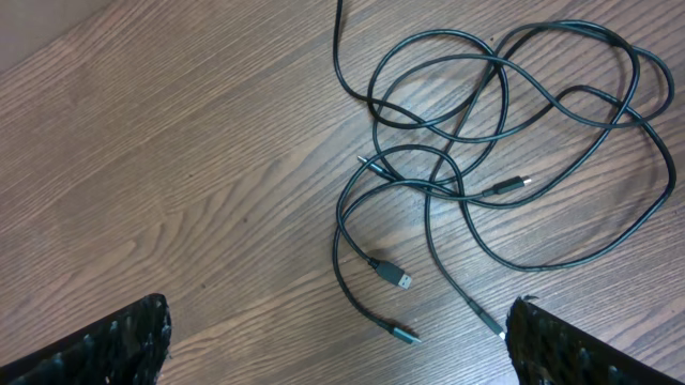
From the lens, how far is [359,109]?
34.9 cm

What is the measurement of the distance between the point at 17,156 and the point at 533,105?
56.9cm

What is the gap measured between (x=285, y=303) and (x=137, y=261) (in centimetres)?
17.2

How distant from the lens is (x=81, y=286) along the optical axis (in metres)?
0.39

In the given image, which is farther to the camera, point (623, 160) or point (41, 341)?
point (41, 341)

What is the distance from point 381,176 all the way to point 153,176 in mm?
248

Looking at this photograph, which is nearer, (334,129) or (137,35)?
(334,129)

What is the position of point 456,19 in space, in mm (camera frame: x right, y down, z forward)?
(110, -169, 338)

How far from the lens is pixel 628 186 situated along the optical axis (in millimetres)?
311

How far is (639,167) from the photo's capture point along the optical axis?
310 mm

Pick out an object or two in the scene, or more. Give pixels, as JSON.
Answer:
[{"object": "cables", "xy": [482, 160]}]

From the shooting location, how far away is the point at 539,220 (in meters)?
0.32

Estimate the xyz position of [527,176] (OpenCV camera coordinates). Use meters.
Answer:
(0.171, -0.015, 0.323)

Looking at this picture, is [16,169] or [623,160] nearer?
[623,160]

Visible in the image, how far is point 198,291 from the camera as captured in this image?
36.7 cm

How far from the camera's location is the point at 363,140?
1.138 feet

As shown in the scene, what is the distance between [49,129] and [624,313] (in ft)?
2.06

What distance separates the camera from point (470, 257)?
12.92 inches
